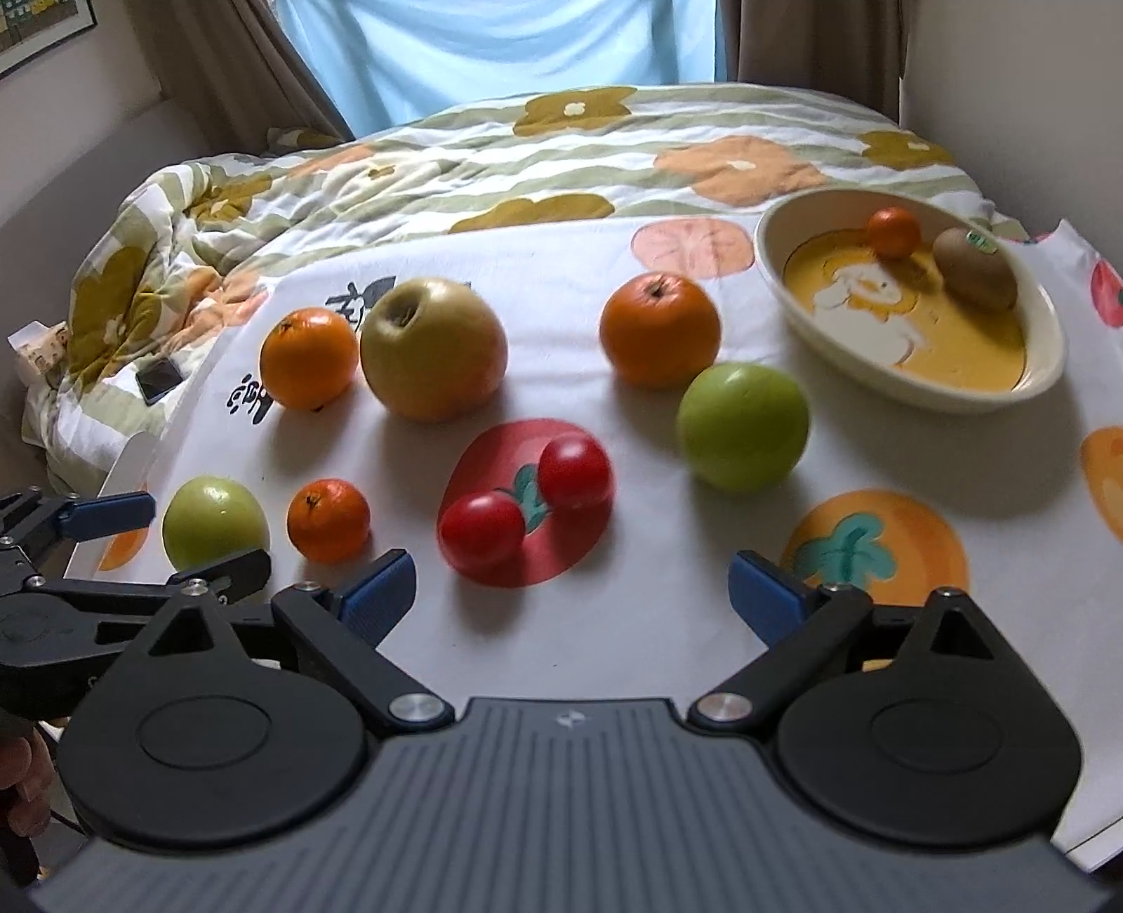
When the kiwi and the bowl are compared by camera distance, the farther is the bowl.
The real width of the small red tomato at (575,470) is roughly 1.2 inches.
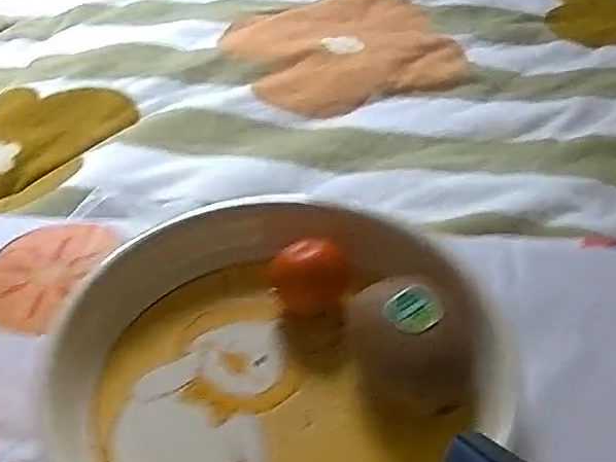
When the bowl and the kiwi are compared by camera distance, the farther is the bowl.
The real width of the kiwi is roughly 2.1 inches.
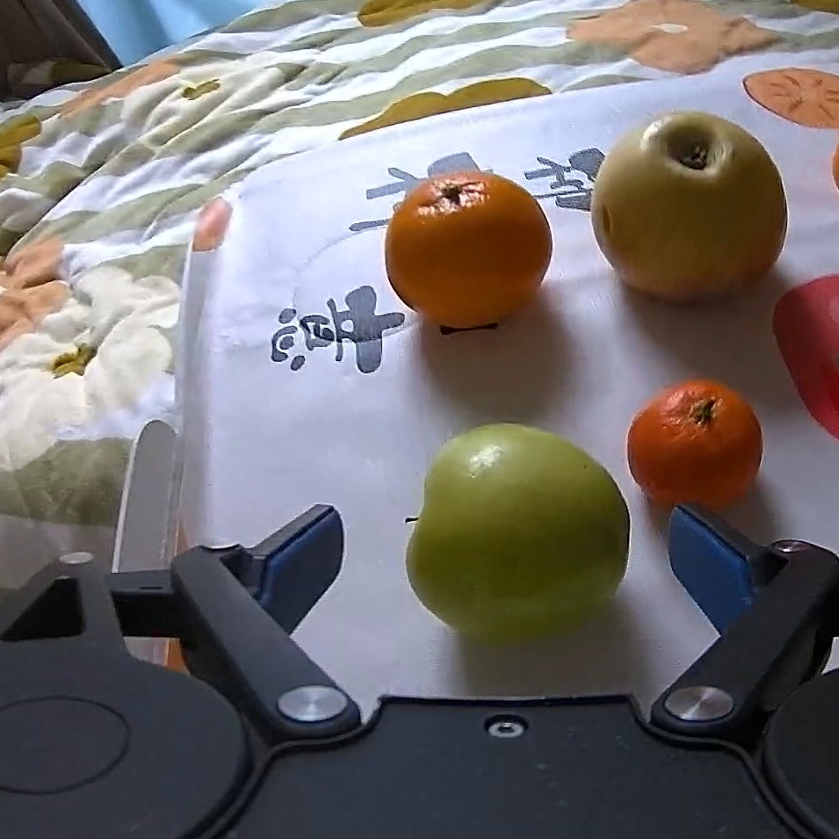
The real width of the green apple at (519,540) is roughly 1.9 inches.
